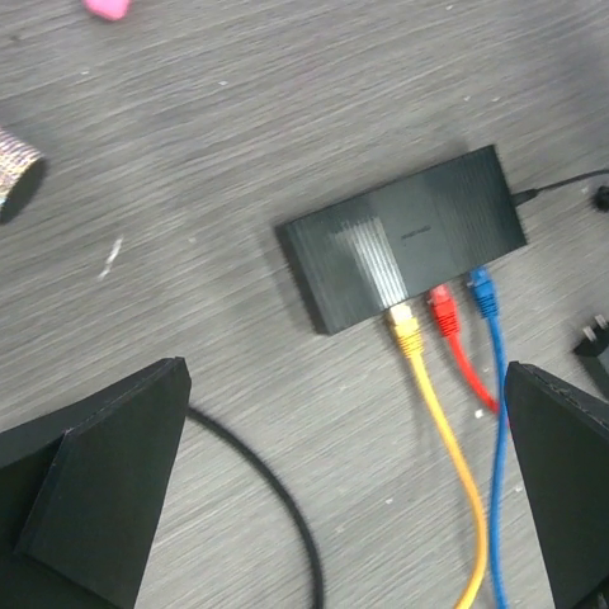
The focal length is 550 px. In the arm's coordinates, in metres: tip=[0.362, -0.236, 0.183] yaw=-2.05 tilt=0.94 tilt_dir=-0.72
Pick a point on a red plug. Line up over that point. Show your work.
Red plug: at (443, 305)
Where the gripper would land: (255, 345)
Error right in the picture ~ 0.110 m
Error up in the picture ~ 0.023 m
Picture right, in the arm's axes = (cos(yaw), sin(yaw)) = (cos(-2.05), sin(-2.05)) = (-0.461, -0.887)
Picture up, in the arm's axes = (-sin(yaw), cos(yaw)) = (0.887, -0.461)
Move = error right * picture right + error up * picture up = 0.110 * (-0.461, -0.887) + 0.023 * (0.887, -0.461) = (-0.030, -0.108) m
Goal = tip + move = (0.362, -0.236) + (-0.030, -0.108) = (0.332, -0.344) m
Length of the move = sqrt((-0.030)**2 + (-0.108)**2) = 0.112 m
Lined up before the move (within 0.02 m)? 0.112 >= 0.02, so no
